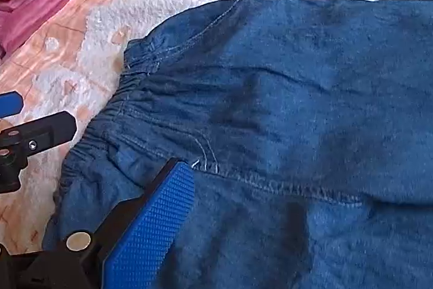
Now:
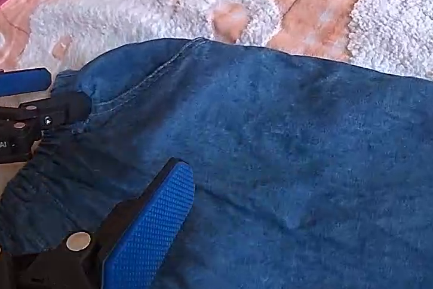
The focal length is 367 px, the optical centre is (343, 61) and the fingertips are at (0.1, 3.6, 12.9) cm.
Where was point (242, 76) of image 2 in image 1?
[280, 10]
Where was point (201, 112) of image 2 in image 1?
[257, 30]
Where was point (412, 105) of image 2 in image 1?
[391, 11]
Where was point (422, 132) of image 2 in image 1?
[401, 25]
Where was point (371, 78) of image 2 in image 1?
[363, 3]
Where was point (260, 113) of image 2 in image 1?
[295, 28]
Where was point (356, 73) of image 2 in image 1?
[353, 2]
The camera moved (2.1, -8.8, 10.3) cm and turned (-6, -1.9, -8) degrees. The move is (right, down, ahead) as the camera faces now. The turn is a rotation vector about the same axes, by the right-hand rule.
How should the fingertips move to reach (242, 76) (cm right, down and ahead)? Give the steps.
Match in image 1: (280, 10)
Lens distortion: small
Corrected for the turn = (280, 10) rotated by (6, 1.9, 8) degrees = (302, -37)
Parallax in y = -37 - 76 = -113 px
Pixels from centre = -37 - 61 = -98 px
Depth = (focal length · move down - pixels from centre · move ahead) / parallax = (367 · (-8.8) - (-98) · 10.3) / (-113) = (-3229.6 - (-1009.4)) / (-113) = -2220.2 / (-113) = 19.6 cm
Right of the camera = (x - centre x) · depth / focal length = (242 - 343) · 19.6 / 367 = -5.4 cm
Down from the camera = (y - centre y) · depth / focal length = (76 - 61) · 19.6 / 367 = 0.8 cm
From the fingertips = (right, down, depth) - fingertips = (-5.4, 0.8, 19.6) - (0.1, 3.6, 12.9) = (-5.5, -2.8, 6.7) cm
Would closing now pinch that exact spot? no
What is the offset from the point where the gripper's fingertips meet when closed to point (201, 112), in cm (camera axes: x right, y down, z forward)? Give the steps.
Match in image 1: (257, 30)
Lens distortion: noticeable, but triangulation still works here
Corrected for the turn = (257, 30) rotated by (6, 1.9, 8) degrees = (276, -20)
Parallax in y = -20 - 112 = -132 px
Pixels from centre = -20 - 61 = -81 px
Depth = (focal length · move down - pixels from centre · move ahead) / parallax = (367 · (-8.8) - (-81) · 10.3) / (-132) = (-3229.6 - (-834.3)) / (-132) = -2395.3 / (-132) = 18.1 cm
Right of the camera ≈ -7.5 cm
Down from the camera ≈ 2.7 cm
From the fingertips = (right, down, depth) - fingertips = (-7.5, 2.7, 18.1) - (0.1, 3.6, 12.9) = (-7.6, -0.9, 5.2) cm
Would closing now pinch that exact spot? no
